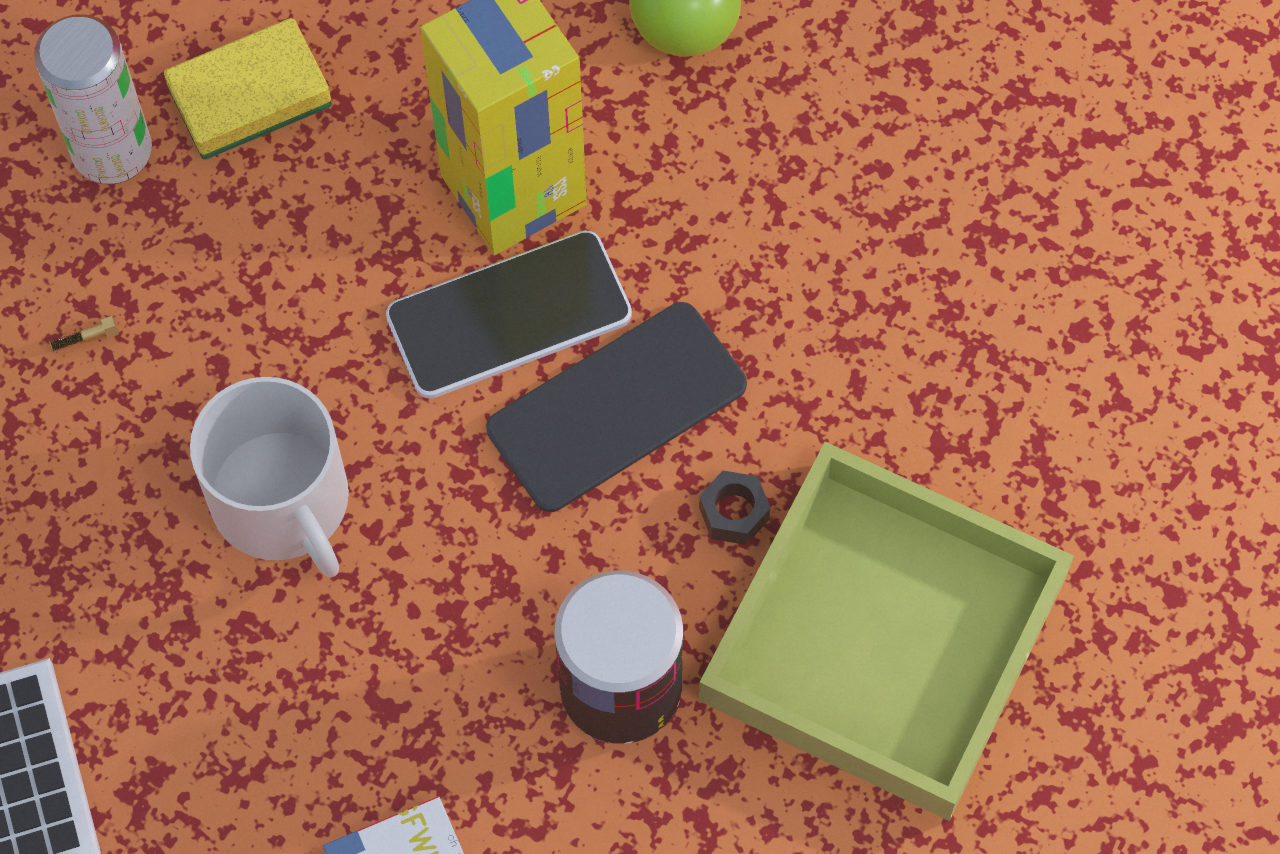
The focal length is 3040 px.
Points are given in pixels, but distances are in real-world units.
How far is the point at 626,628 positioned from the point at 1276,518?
0.431 metres

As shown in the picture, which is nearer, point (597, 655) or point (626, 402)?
point (597, 655)

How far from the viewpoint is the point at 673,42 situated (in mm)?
1975

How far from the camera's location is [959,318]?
1.941m

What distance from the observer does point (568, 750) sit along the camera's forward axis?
183.2 centimetres

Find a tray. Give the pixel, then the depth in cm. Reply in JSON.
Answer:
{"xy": [885, 630], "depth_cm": 185.7}

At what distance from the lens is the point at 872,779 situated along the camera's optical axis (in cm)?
181.4

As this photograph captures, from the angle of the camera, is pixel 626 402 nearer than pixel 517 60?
No

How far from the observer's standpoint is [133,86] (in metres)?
1.920

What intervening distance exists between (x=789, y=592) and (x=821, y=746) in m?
0.109

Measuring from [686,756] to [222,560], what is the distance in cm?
31.3

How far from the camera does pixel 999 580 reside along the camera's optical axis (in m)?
1.869

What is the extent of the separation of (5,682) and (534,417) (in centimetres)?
36.2

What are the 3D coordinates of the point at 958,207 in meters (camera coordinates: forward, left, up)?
(1.972, -0.207, 0.142)

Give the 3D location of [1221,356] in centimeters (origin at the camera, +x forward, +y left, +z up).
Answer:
(193.0, -36.9, 4.5)

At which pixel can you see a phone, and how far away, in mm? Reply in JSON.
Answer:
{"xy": [508, 314], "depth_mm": 1935}

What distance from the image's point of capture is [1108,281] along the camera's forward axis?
1.951m

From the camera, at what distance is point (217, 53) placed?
6.530ft
